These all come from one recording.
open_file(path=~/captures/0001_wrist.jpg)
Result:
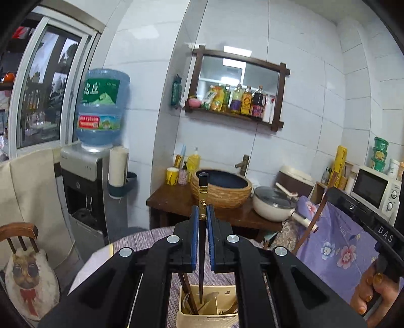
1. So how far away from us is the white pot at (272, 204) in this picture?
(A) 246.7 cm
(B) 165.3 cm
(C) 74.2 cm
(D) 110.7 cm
C
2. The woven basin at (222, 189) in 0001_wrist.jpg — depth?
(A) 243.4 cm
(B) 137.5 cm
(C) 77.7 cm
C
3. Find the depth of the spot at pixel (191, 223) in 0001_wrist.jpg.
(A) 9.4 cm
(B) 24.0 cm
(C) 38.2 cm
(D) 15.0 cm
A
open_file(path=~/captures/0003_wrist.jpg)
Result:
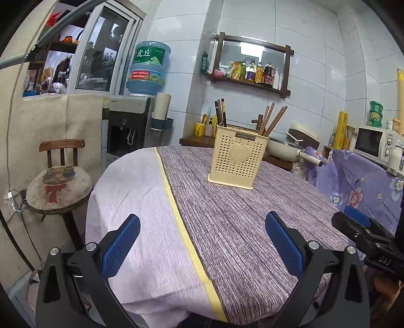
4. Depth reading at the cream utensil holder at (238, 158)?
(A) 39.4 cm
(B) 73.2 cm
A
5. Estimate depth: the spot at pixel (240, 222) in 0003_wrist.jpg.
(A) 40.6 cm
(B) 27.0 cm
B
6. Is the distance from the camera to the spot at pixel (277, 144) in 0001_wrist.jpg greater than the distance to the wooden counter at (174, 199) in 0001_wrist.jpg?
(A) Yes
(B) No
A
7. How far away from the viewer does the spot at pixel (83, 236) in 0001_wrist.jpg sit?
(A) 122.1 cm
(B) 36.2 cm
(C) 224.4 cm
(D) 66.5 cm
D
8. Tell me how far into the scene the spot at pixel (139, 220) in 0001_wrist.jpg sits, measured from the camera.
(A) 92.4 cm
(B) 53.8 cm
A
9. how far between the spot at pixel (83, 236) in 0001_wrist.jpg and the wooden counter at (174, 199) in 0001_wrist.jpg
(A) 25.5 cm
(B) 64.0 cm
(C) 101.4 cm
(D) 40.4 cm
B
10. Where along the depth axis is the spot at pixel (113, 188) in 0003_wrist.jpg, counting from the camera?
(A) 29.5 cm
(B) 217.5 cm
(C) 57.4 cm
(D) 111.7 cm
A
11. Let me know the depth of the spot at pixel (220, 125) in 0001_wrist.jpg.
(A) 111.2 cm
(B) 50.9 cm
A
